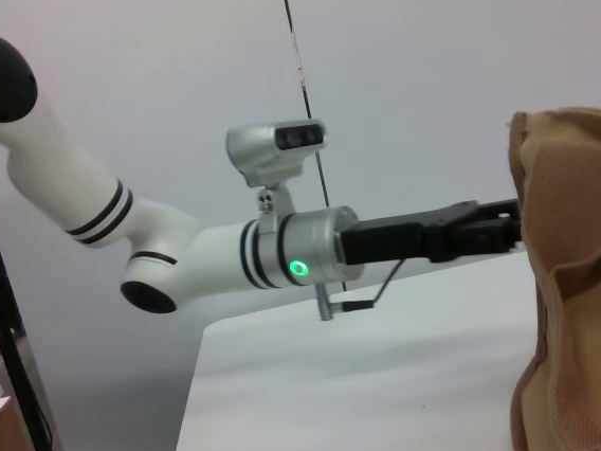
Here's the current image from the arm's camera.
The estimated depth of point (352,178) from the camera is 31.9 inches.
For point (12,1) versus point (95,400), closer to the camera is point (12,1).
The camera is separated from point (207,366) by 28.0 inches.
